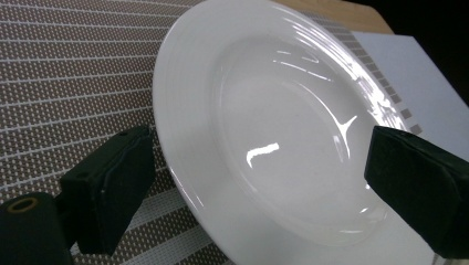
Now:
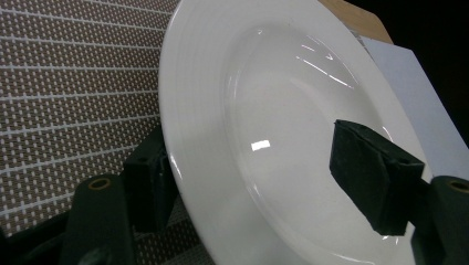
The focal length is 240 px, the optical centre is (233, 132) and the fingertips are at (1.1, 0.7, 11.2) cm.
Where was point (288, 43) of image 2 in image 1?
[268, 50]
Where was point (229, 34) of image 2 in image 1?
[211, 51]
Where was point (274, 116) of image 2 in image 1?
[261, 116]
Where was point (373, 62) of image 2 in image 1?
[356, 58]
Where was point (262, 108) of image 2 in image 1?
[249, 111]
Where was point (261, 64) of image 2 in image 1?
[244, 72]
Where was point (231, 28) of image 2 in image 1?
[212, 45]
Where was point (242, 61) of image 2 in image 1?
[226, 71]
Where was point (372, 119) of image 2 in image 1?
[360, 109]
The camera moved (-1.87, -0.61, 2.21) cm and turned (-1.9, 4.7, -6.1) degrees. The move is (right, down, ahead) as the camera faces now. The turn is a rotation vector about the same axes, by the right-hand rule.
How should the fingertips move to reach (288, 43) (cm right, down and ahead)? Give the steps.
Match in image 1: (268, 50)
Lens distortion: small
Without the rotation = (268, 50) rotated by (1.9, -4.7, 6.1) degrees = (257, 45)
Disparity in x = 257 - 288 = -31 px
Pixels from centre = 257 - 233 = 24 px
Depth = (focal length × move right - pixels from centre × move ahead) / disparity = (240 × (-1.87) - 24 × 2.21) / (-31) = (-448.8 - 53.04) / (-31) = -501.84 / (-31) = 16.2 cm
Right of the camera = (x - centre x) × depth / focal length = (288 - 233) × 16.2 / 240 = 3.7 cm
Down from the camera = (y - centre y) × depth / focal length = (43 - 132) × 16.2 / 240 = -6.0 cm
Offset = (right, down, depth) - fingertips = (3.7, -6.0, 16.2) - (1.1, 0.7, 11.2) = (2.6, -6.7, 5.0) cm
If I closed now, would that point be between the fingertips? no
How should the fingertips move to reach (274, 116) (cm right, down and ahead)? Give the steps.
Match in image 1: (261, 116)
Lens distortion: small
Without the rotation = (261, 116) rotated by (1.9, -4.7, 6.1) degrees = (243, 110)
Disparity in x = 243 - 274 = -31 px
Pixels from centre = 243 - 233 = 10 px
Depth = (focal length × move right - pixels from centre × move ahead) / disparity = (240 × (-1.87) - 10 × 2.21) / (-31) = (-448.8 - 22.1) / (-31) = -470.9 / (-31) = 15.2 cm
Right of the camera = (x - centre x) × depth / focal length = (274 - 233) × 15.2 / 240 = 2.6 cm
Down from the camera = (y - centre y) × depth / focal length = (116 - 132) × 15.2 / 240 = -1.0 cm
Offset = (right, down, depth) - fingertips = (2.6, -1.0, 15.2) - (1.1, 0.7, 11.2) = (1.5, -1.7, 4.0) cm
If I closed now, would that point be between the fingertips? no
